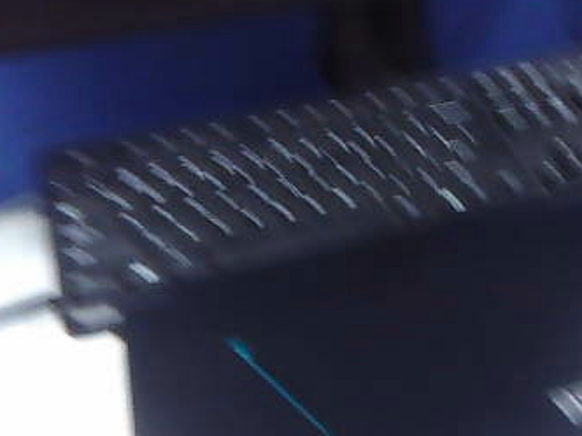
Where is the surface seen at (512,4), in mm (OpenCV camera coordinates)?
(204, -198, 727)

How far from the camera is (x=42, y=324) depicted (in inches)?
17.68

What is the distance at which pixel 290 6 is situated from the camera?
503mm

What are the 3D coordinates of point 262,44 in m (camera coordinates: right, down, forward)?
(-0.022, -0.135, 0.637)

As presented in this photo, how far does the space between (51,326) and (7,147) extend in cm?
21.3

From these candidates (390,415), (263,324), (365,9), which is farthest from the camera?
(365,9)

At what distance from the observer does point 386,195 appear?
48.8 cm

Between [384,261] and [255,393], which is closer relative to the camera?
[255,393]

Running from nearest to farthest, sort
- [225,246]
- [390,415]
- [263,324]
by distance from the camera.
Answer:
[390,415]
[263,324]
[225,246]

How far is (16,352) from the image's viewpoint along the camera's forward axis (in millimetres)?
422

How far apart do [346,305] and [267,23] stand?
12.71 inches

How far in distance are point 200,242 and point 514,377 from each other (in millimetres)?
217

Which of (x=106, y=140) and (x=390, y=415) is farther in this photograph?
(x=106, y=140)

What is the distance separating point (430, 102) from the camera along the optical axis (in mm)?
553

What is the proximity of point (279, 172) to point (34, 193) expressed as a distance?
0.728 feet

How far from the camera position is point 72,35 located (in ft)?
1.549

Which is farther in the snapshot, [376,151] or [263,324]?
[376,151]

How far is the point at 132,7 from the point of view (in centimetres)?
47.4

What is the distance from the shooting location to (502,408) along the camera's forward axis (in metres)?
0.293

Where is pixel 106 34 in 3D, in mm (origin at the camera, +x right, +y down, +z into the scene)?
(-104, -104, 477)

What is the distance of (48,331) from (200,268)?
8.5cm

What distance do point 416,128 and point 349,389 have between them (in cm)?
26.0

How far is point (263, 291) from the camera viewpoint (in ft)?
1.301
